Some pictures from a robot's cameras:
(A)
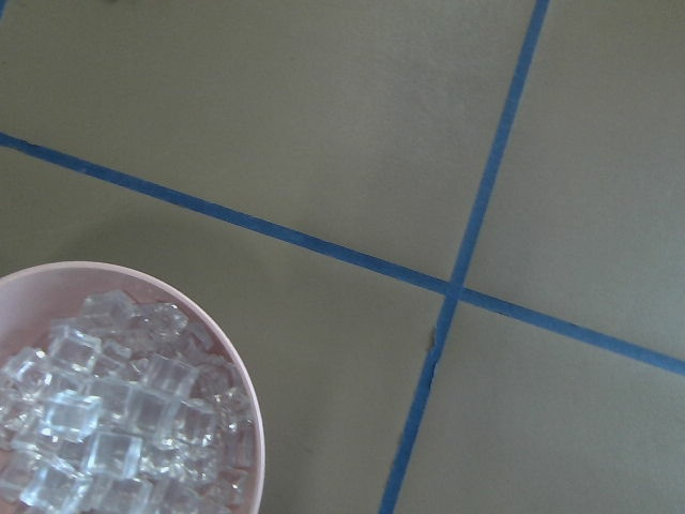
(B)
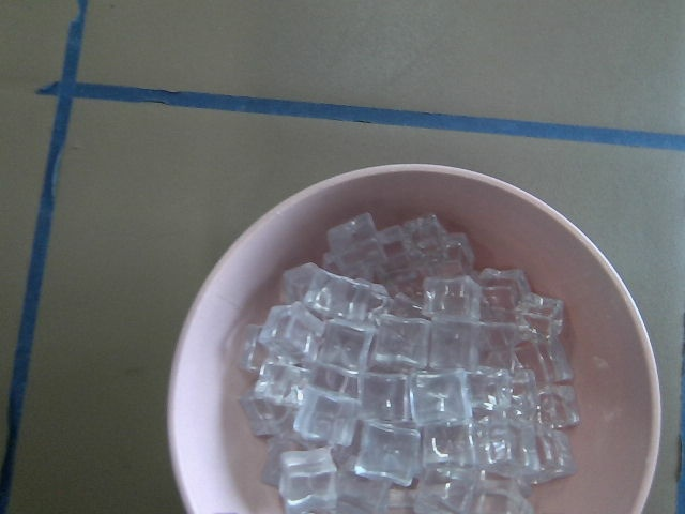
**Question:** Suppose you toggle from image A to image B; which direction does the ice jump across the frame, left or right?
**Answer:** right

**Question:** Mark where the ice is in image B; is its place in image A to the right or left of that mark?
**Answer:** left

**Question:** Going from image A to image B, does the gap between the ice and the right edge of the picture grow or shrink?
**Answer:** shrink

